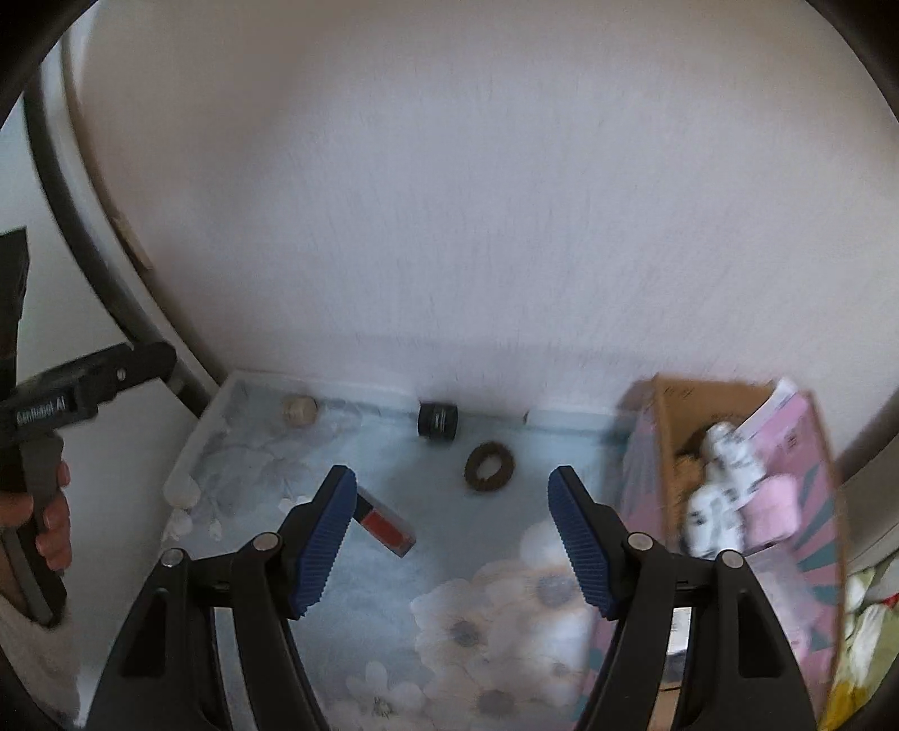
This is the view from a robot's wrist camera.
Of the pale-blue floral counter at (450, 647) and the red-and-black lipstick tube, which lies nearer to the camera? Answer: The pale-blue floral counter, by the look of it.
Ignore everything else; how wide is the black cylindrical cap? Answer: About 36 millimetres, judging by the image.
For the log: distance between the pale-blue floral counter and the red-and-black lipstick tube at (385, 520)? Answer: Roughly 113 millimetres in a straight line.
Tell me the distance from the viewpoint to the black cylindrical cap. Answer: About 299 millimetres from the camera.
